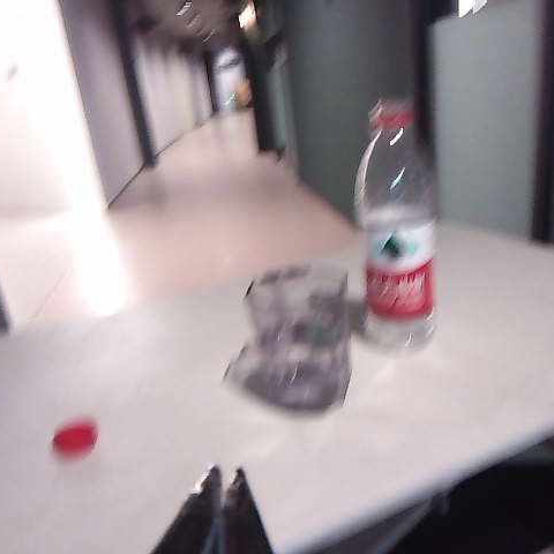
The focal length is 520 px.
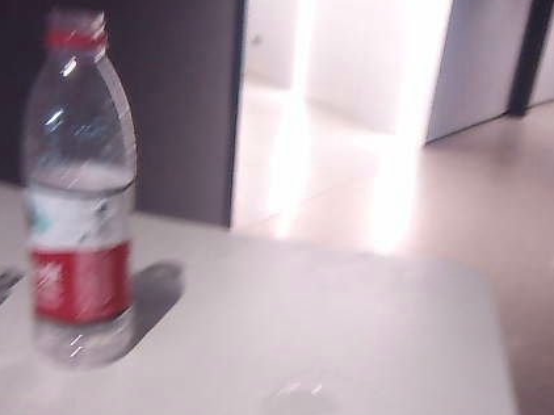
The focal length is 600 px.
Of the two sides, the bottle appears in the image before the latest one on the right.
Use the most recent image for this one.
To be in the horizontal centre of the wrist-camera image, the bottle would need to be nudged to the right.
